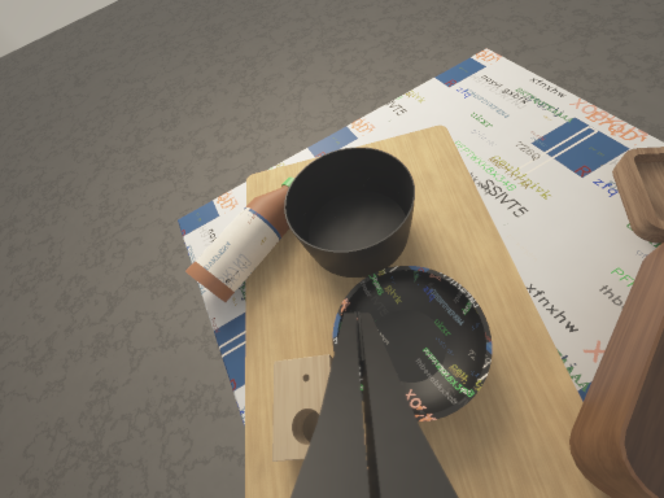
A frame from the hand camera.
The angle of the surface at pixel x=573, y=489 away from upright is 90°.
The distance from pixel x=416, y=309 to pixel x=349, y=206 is 154 millimeters.
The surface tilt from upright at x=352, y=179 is 6°.
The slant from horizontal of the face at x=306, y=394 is 0°.
